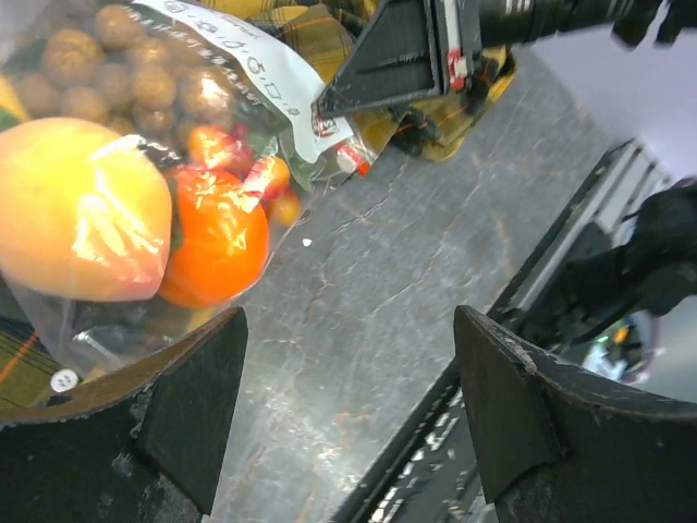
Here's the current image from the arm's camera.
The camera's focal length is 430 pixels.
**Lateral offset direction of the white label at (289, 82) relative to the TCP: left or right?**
Left

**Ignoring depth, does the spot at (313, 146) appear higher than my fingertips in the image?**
Yes

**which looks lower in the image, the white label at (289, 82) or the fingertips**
The fingertips

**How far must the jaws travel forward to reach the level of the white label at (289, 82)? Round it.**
About 18 cm

